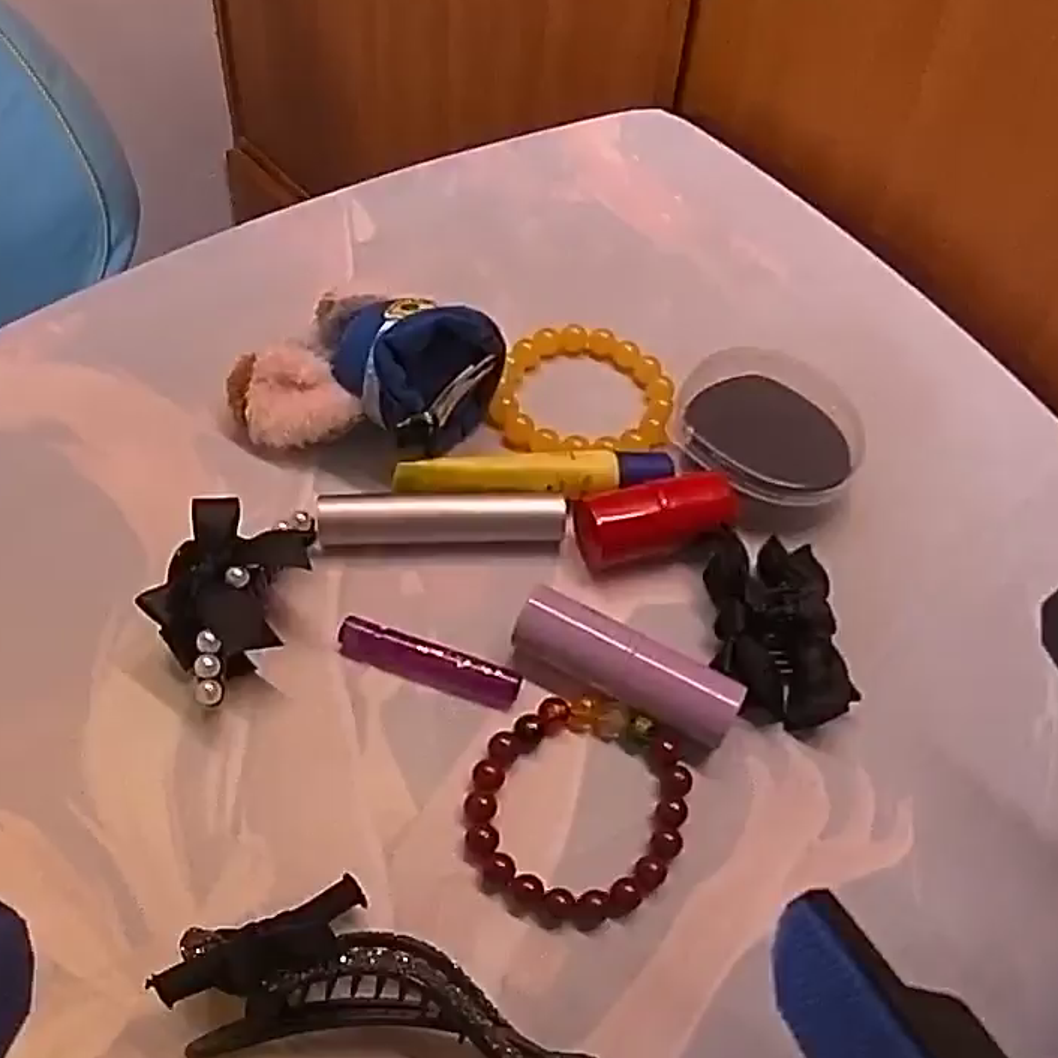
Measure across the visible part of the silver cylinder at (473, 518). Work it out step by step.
Actual span ≈ 8.5 cm
Edge pixels: (315, 522), (565, 517)
Span in pixels = √((565 − 315)² + (522 − 517)²) = 250 px
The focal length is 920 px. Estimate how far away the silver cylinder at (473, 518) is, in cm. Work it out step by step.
Distance from the camera = focal length × actual span ÷ span in pixels = 920 × 8.5 ÷ 250 = 31.3 cm
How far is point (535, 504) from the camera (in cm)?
30.6
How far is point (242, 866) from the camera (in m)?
0.264
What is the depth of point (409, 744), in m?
0.282
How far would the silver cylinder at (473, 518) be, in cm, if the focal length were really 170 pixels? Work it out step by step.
Distance from the camera = focal length × actual span ÷ span in pixels = 170 × 8.5 ÷ 250 = 5.8 cm
